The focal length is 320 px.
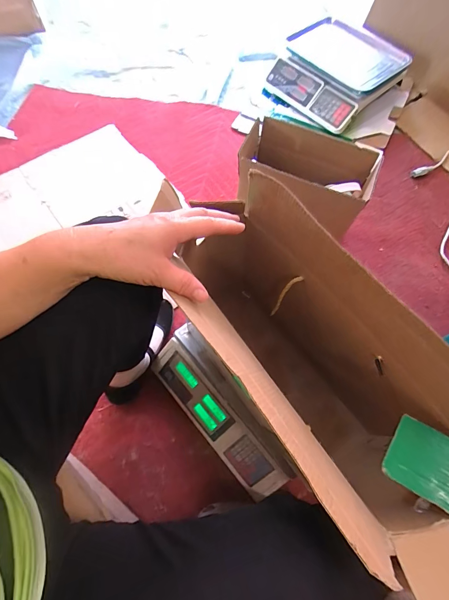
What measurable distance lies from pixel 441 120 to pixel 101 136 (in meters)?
1.113

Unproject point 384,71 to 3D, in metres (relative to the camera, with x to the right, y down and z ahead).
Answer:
(0.485, -0.691, 0.983)

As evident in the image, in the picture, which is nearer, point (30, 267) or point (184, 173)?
point (30, 267)

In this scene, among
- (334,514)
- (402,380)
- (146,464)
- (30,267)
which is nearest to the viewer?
(334,514)

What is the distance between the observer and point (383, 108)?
1.063 meters

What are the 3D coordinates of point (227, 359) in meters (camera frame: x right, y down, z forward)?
(0.003, 0.051, 0.274)

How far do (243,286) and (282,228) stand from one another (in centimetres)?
28.1

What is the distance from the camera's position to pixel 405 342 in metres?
0.323

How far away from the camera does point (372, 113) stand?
1.052 metres

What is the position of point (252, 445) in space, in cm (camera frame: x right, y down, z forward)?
(5.0, 26.4, 59.0)

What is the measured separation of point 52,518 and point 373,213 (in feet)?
3.062

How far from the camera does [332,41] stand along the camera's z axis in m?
1.112

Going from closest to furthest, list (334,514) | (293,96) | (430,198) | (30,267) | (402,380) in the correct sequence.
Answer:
(334,514)
(30,267)
(402,380)
(430,198)
(293,96)

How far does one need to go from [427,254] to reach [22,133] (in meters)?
1.268

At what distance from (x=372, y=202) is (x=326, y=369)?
577 mm

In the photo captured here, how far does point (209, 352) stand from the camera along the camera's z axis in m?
0.600

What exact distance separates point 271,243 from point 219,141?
0.709 m

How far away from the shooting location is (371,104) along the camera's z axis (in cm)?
105.0

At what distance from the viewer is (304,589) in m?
0.245

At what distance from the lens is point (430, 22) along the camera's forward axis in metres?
1.160

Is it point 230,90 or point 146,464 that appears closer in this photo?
point 146,464

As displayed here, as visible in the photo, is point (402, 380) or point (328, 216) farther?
point (328, 216)

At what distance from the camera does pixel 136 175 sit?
937mm
